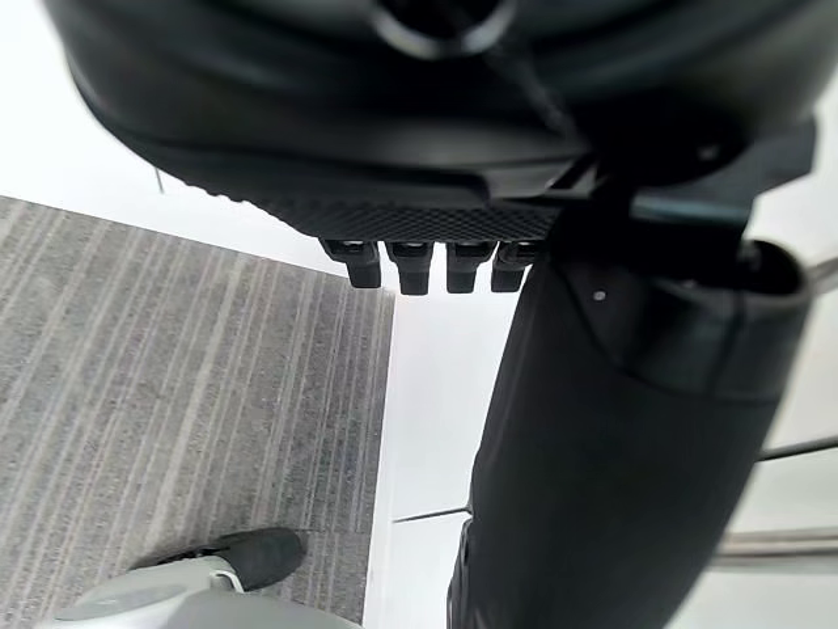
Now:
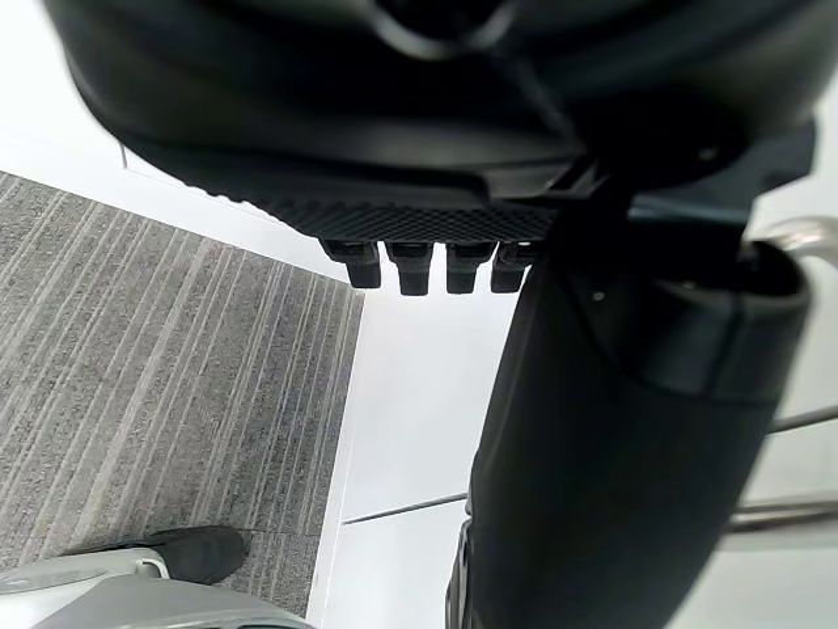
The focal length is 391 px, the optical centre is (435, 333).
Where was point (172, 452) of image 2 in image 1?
[228, 461]
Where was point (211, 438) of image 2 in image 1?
[263, 445]
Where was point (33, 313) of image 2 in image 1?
[90, 339]
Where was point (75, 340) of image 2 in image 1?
[130, 360]
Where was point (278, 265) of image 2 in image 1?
[310, 273]
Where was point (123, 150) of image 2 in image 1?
[156, 172]
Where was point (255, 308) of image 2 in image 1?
[293, 317]
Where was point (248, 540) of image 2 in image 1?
[304, 540]
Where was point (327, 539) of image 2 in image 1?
[379, 536]
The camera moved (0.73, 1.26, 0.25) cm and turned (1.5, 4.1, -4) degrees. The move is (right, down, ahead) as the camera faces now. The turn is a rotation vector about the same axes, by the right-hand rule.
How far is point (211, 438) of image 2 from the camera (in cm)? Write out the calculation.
In image 1: (263, 445)
Lens distortion: small
With the camera's turn undone = (263, 445) rotated by (-1.5, -4.1, 4) degrees = (219, 447)
Shift in y = 447 − 438 = 9 px, too small to triangulate
Depth by eye ≈ 53.7 cm
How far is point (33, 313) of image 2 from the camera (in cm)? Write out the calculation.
In image 1: (90, 339)
Lens distortion: small
With the camera's turn undone = (90, 339) rotated by (-1.5, -4.1, 4) degrees = (37, 323)
Shift in y = 323 − 313 = 10 px
Pixels from centre = 323 − 333 = -10 px
Depth = (focal length × move down − pixels from centre × move ahead) ÷ shift = (391 × 1.26 − (-10) × 0.25) ÷ 10 = (492.66 − (-2.5)) ÷ 10 = 495.16 ÷ 10 = 49.5 cm
